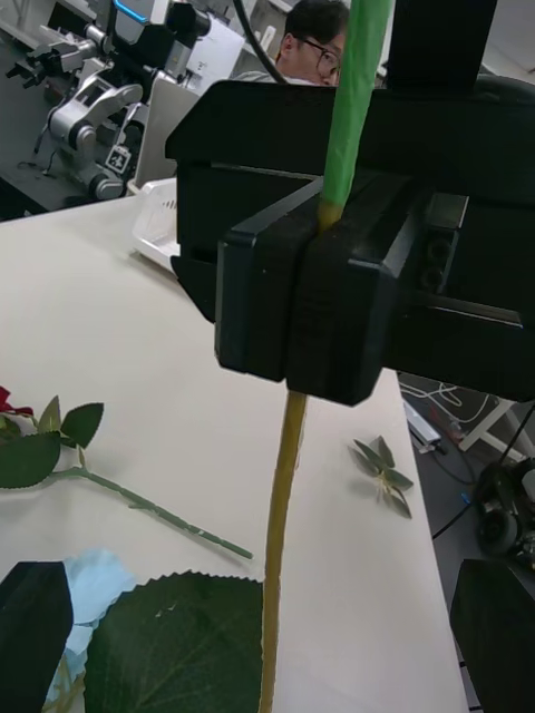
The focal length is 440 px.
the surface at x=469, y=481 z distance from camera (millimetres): 2490
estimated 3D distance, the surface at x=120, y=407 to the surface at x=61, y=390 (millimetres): 60
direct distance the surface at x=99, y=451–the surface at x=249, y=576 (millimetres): 173
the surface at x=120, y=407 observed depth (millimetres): 456
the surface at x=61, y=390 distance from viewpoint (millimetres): 432
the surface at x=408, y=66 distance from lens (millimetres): 133
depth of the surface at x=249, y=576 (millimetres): 375
